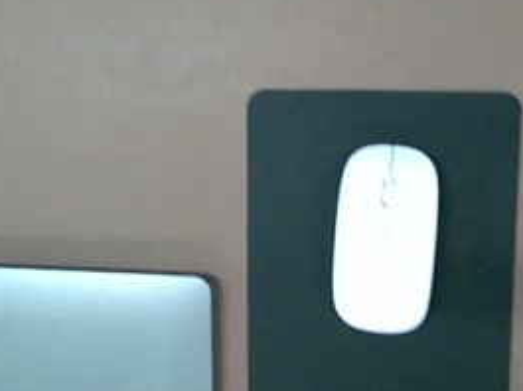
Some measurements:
The mouse measures 0.059 m across.
Along its longest axis, the mouse measures 0.112 m.
The distance from the camera to the mouse is 0.448 m.
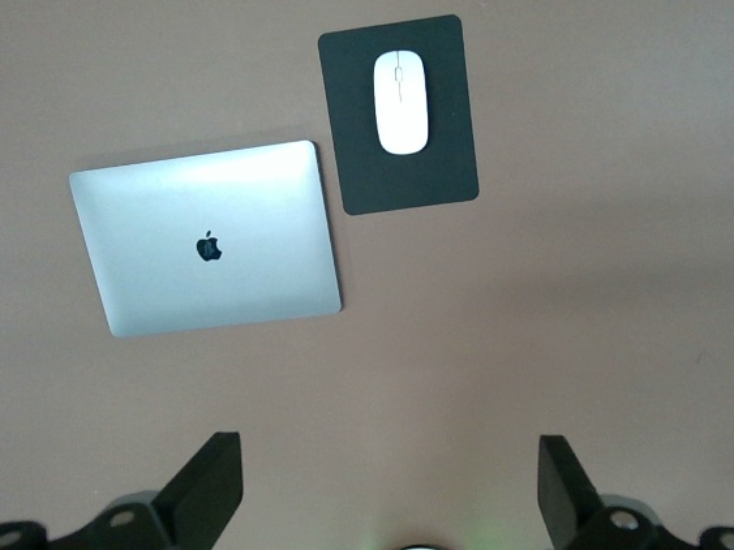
The laptop measures 0.210 m across.
Along its longest axis, the laptop measures 0.304 m.
The distance from the camera to the mouse is 0.567 m.
